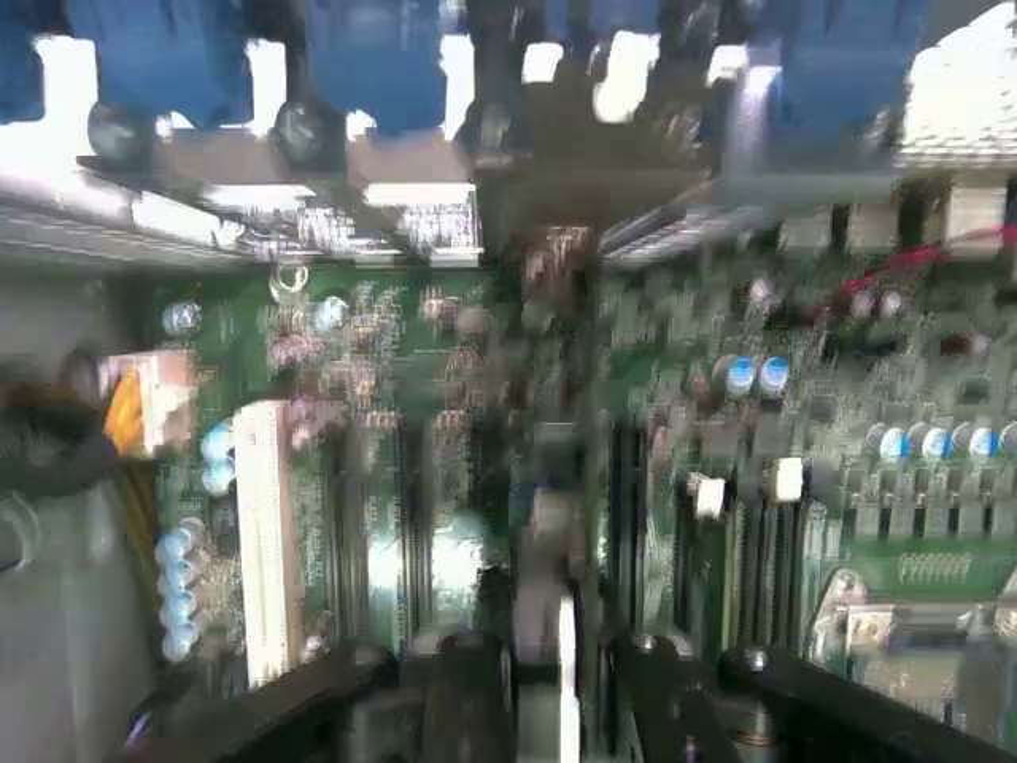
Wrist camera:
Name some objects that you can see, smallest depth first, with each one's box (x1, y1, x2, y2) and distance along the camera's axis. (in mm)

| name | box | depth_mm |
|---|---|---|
| blue plastic part | [67, 0, 253, 129] | 53 |
| blue plastic part | [305, 0, 464, 137] | 55 |
| blue plastic part | [748, 0, 930, 141] | 55 |
| white plastic connector | [593, 32, 659, 124] | 64 |
| red wire | [834, 226, 1017, 297] | 146 |
| white plastic connector | [688, 472, 726, 518] | 164 |
| white plastic connector | [769, 458, 804, 502] | 165 |
| white plastic connector | [234, 401, 305, 687] | 169 |
| blue capacitor | [200, 421, 234, 463] | 171 |
| blue capacitor | [202, 461, 235, 498] | 172 |
| blue capacitor | [758, 358, 790, 397] | 172 |
| blue capacitor | [725, 358, 756, 397] | 173 |
| black memory slot | [609, 420, 647, 628] | 179 |
| green circuit board | [153, 265, 507, 649] | 181 |
| black memory slot | [397, 416, 434, 637] | 181 |
| black memory slot | [323, 428, 369, 639] | 181 |
| black memory slot | [772, 488, 809, 652] | 182 |

